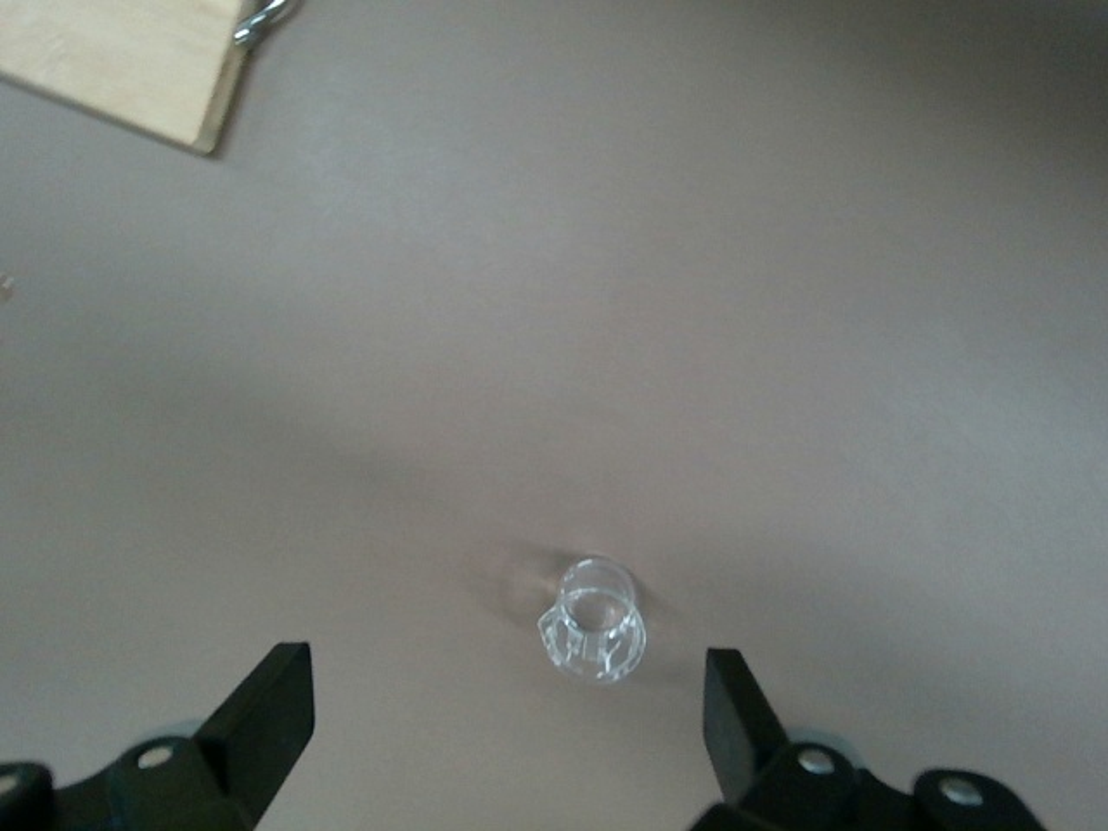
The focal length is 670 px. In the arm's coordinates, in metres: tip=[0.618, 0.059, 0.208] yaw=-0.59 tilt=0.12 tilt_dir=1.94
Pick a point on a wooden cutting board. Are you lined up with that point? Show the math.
Wooden cutting board: pixel (156, 64)
Going straight down, the gripper lands at: (572, 506)
Gap right in the picture ≈ -0.220 m
Gap up in the picture ≈ 0.244 m
Picture right, in the arm's axes = (cos(yaw), sin(yaw)) = (cos(-0.59), sin(-0.59)) = (0.831, -0.556)
Picture up, in the arm's axes = (-sin(yaw), cos(yaw)) = (0.556, 0.831)
Move = gap right * picture right + gap up * picture up = -0.220 * (0.831, -0.556) + 0.244 * (0.556, 0.831) = (-0.047, 0.325) m
Goal = tip + move = (0.618, 0.059) + (-0.047, 0.325) = (0.571, 0.384) m
Distance to move = sqrt((-0.047)^2 + 0.325^2) = 0.328 m
Lined up (within 0.02 m)? 0.328 >= 0.02, so no
